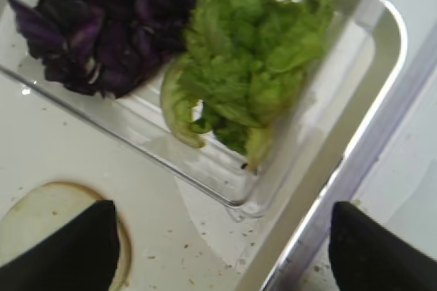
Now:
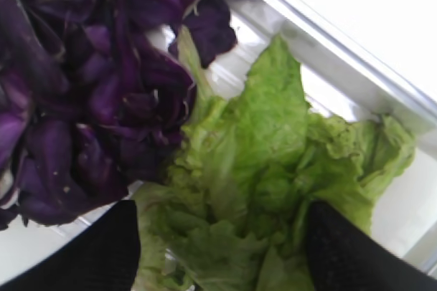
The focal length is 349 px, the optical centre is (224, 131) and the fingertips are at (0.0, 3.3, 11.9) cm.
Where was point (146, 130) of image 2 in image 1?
[169, 21]
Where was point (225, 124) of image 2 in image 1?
[213, 1]
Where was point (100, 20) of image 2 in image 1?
out of view
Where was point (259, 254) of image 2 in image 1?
[245, 77]
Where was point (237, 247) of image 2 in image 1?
[228, 70]
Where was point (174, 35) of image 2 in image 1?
out of view
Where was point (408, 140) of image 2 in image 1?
out of view
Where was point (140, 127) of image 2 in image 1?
[166, 20]
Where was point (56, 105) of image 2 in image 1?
[116, 6]
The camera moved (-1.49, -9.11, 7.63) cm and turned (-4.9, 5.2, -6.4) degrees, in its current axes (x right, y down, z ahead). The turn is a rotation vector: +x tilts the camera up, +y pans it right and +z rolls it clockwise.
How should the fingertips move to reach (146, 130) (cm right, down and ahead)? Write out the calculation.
In image 1: (169, 21)
Lens distortion: small
Corrected for the turn = (169, 21) rotated by (4.9, -5.2, 6.4) degrees = (149, -23)
Shift in y = -23 − 130 = -153 px
Pixels from centre = -23 − 131 = -154 px
Depth = (focal length × move down − pixels from centre × move ahead) / shift = (349 × (-9.11) − (-154) × 7.63) / (-153) = (-3179.39 − (-1175.02)) / (-153) = -2004.37 / (-153) = 13.1 cm
Right of the camera = (x − centre x) × depth / focal length = (146 − 224) × 13.1 / 349 = -2.9 cm
Down from the camera = (y − centre y) × depth / focal length = (130 − 131) × 13.1 / 349 = 0.0 cm
Offset = (right, down, depth) − fingertips = (-2.9, 0.0, 13.1) − (0.0, 3.3, 11.9) = (-2.9, -3.3, 1.2) cm
Between the fingers? no
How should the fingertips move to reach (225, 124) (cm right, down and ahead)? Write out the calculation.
In image 1: (213, 1)
Lens distortion: small
Corrected for the turn = (213, 1) rotated by (4.9, -5.2, 6.4) degrees = (197, -37)
Shift in y = -37 − 124 = -161 px
Pixels from centre = -37 − 131 = -168 px
Depth = (focal length × move down − pixels from centre × move ahead) / shift = (349 × (-9.11) − (-168) × 7.63) / (-161) = (-3179.39 − (-1281.84)) / (-161) = -1897.55 / (-161) = 11.8 cm
Right of the camera = (x − centre x) × depth / focal length = (225 − 224) × 11.8 / 349 = 0.0 cm
Down from the camera = (y − centre y) × depth / focal length = (124 − 131) × 11.8 / 349 = -0.2 cm
Offset = (right, down, depth) − fingertips = (0.0, -0.2, 11.8) − (0.0, 3.3, 11.9) = (0.0, -3.5, -0.1) cm
Between the fingers? no
